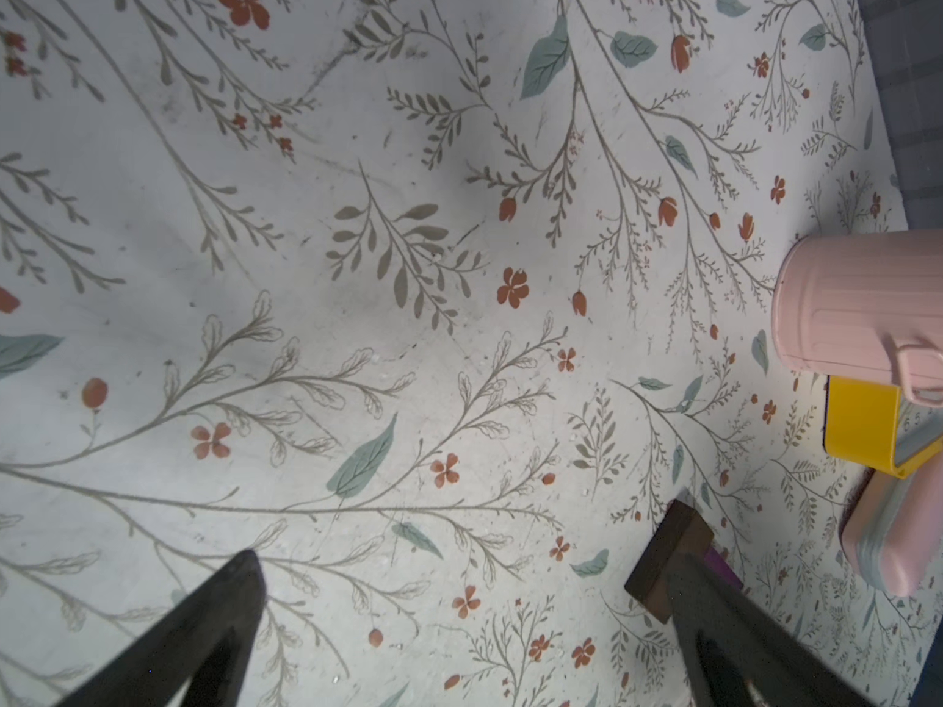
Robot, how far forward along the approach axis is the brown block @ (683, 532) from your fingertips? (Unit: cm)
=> 10.3 centimeters.
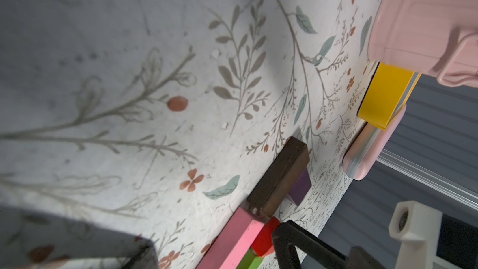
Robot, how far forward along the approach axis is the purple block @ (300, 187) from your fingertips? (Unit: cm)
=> 9.4 centimeters.
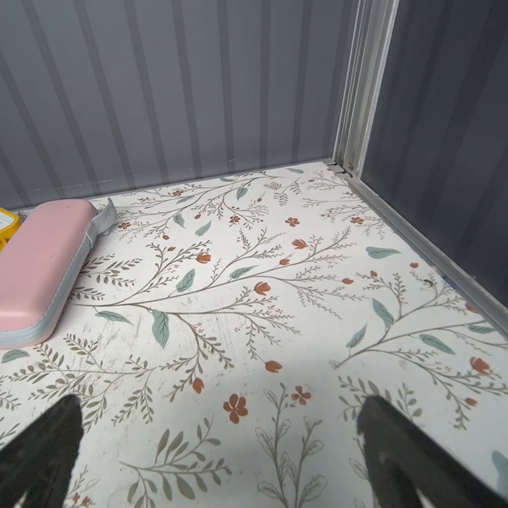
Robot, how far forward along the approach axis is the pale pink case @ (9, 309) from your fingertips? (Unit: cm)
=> 11.7 centimeters.
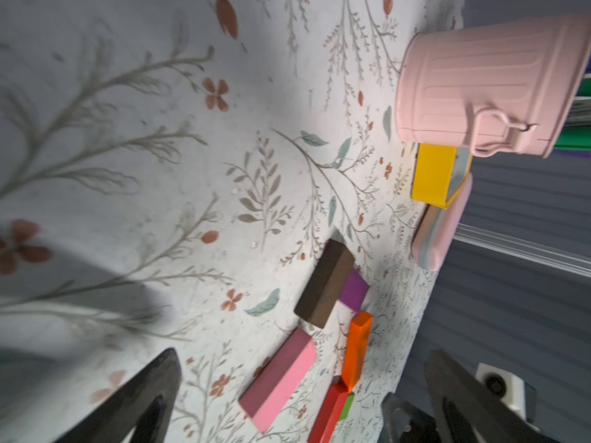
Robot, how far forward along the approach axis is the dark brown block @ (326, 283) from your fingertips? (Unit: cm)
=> 8.0 centimeters.
